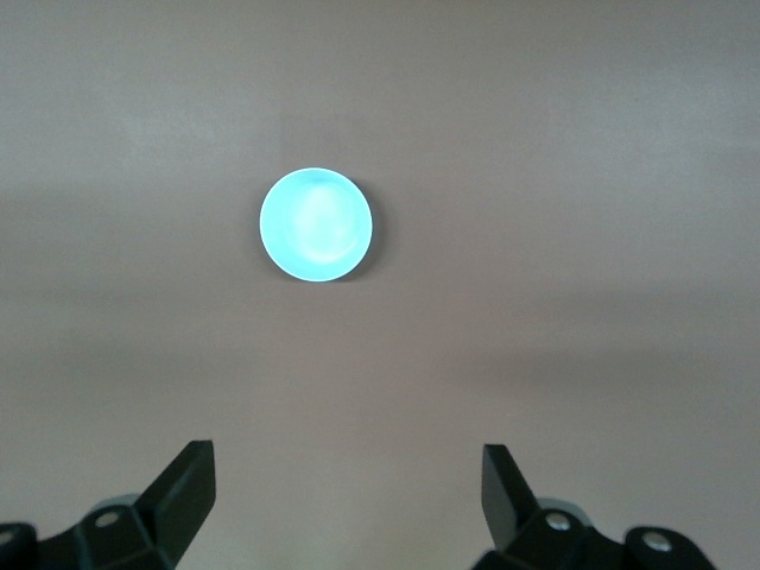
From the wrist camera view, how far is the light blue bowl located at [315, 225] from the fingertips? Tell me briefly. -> roughly 39.0 centimeters
